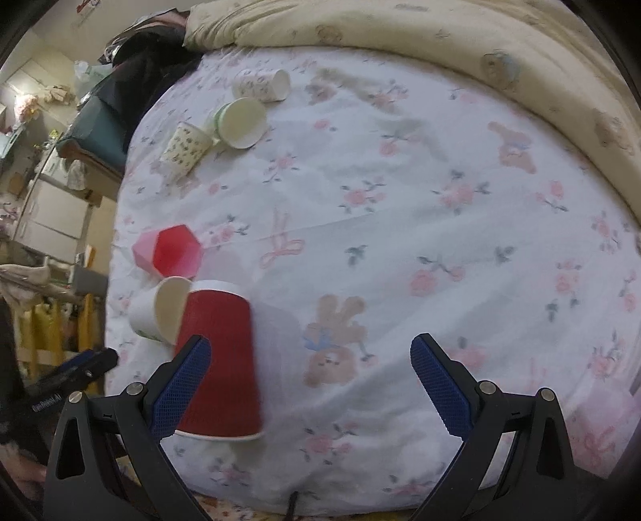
Depth ordering question: pixel (242,447) in front of pixel (438,377) relative to the camera?
no
Which has the larger depth value, pixel (234,443) or pixel (141,89)?
pixel (141,89)
What is the distance between the camera and pixel (110,229)?
about 144.8 centimetres
